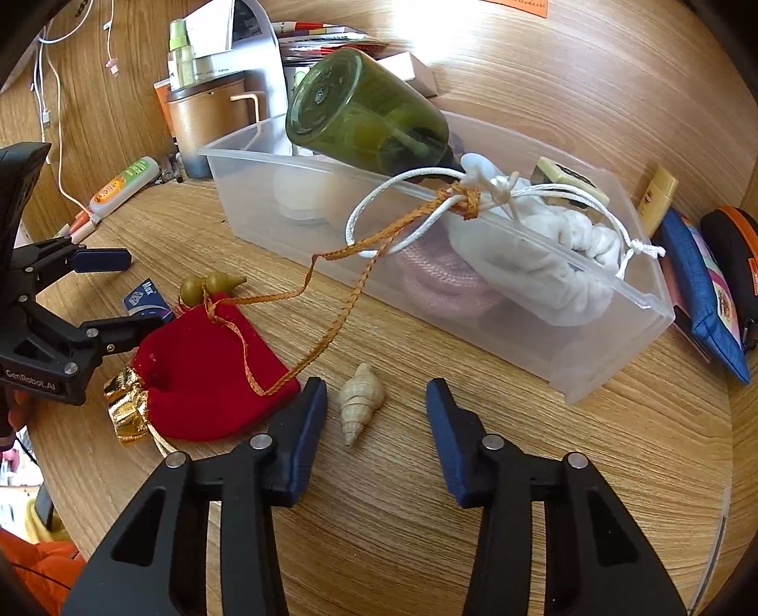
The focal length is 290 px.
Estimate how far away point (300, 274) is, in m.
0.175
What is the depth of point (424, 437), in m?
0.117
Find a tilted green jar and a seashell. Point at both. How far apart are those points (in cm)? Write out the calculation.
Tilted green jar: at (370, 119), depth ~ 7.6 cm
Seashell: at (360, 401), depth ~ 11.4 cm
Offset across the image ~ 9.5 cm
Depth offset = 11.4 - 7.6 = 3.8 cm
Total distance = sqrt(offset across the image**2 + depth offset**2) = sqrt(9.5**2 + 3.8**2) = 10.2 cm
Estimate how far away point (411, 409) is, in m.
0.125
